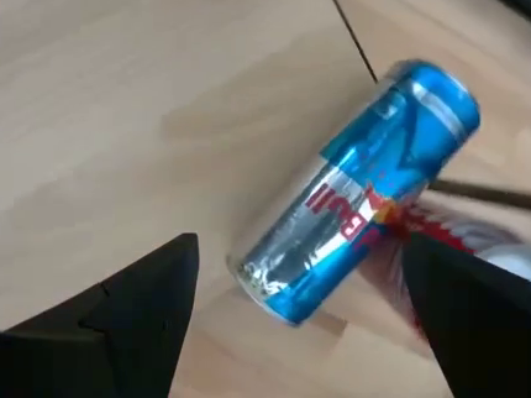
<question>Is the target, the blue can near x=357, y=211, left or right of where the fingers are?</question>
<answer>From what I can see, right.</answer>
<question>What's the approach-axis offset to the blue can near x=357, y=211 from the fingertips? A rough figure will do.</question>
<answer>The blue can near x=357, y=211 is 0.07 meters ahead.</answer>
